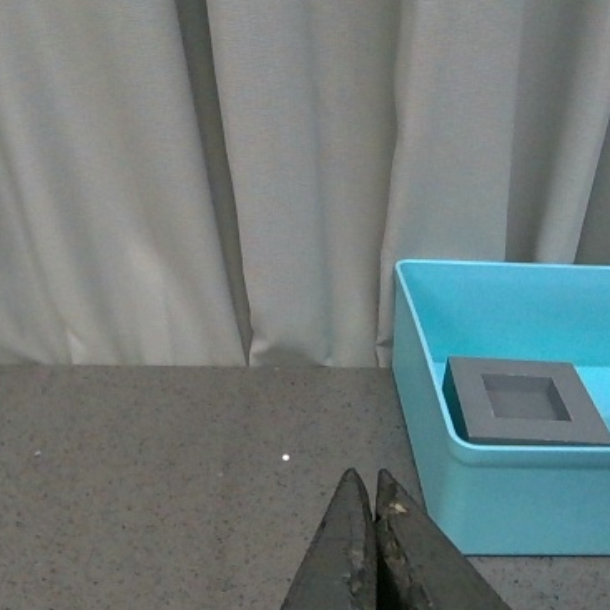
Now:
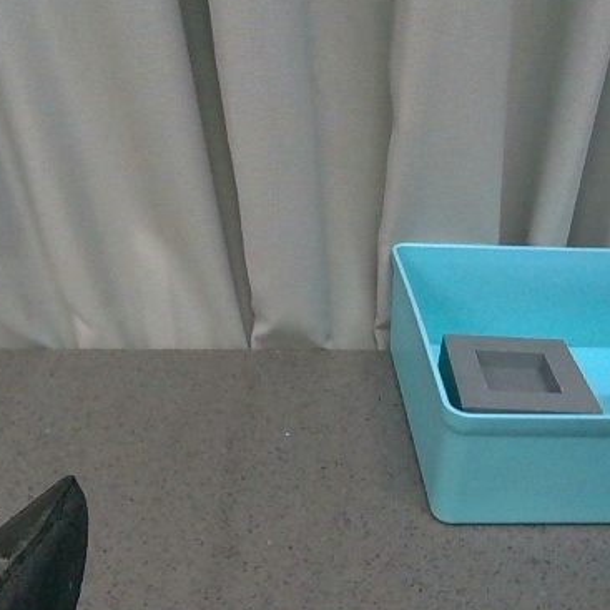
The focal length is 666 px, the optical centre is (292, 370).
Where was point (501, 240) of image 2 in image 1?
[507, 256]
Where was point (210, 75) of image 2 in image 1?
[208, 86]
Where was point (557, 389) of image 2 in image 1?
[566, 417]
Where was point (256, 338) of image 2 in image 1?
[255, 355]
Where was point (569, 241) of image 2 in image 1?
[577, 258]
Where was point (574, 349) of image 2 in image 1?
[582, 372]
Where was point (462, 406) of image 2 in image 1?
[469, 435]
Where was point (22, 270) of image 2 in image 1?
[14, 283]
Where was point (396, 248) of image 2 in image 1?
[399, 264]
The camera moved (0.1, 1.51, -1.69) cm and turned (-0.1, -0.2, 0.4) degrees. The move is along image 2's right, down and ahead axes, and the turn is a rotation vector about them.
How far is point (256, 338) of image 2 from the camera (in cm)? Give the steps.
Match in image 1: (255, 355)
Lens distortion: small
Without the rotation = (255, 355) rotated by (0.1, 0.2, -0.4) degrees = (257, 354)
Disparity in y = 354 − 338 = 16 px
Pixels from centre = 354 − 370 = -16 px
Depth = (focal length × move down − pixels from centre × move ahead) ÷ disparity = (666 × 1.51 − (-16) × (-1.69)) ÷ 16 = (1005.66 − 27.04) ÷ 16 = 978.62 ÷ 16 = 61.2 cm
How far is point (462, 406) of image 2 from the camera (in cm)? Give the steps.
Match in image 1: (469, 435)
Lens distortion: small
Without the rotation = (469, 435) rotated by (0.1, 0.2, -0.4) degrees = (472, 433)
Disparity in y = 433 − 406 = 27 px
Pixels from centre = 433 − 370 = 63 px
Depth = (focal length × move down − pixels from centre × move ahead) ÷ disparity = (666 × 1.51 − 63 × (-1.69)) ÷ 27 = (1005.66 − (-106.47)) ÷ 27 = 1112.13 ÷ 27 = 41.2 cm
